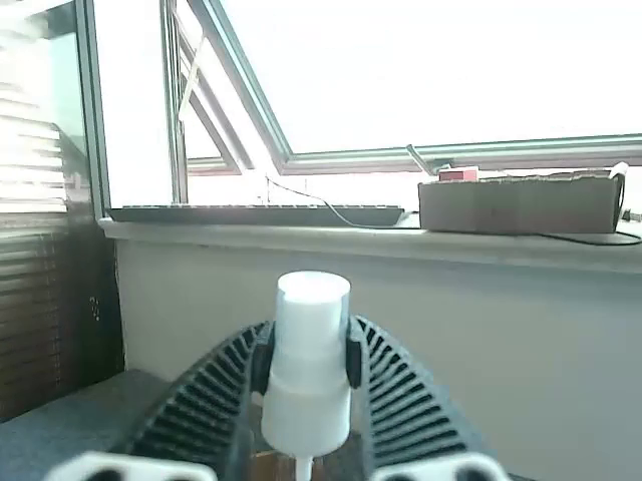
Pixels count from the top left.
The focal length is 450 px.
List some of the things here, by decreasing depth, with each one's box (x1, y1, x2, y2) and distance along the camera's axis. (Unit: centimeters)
1. black keyboard: [108, 204, 404, 227], 57.8 cm
2. small red box: [438, 166, 478, 181], 51.4 cm
3. brown cardboard box: [418, 170, 624, 233], 40.2 cm

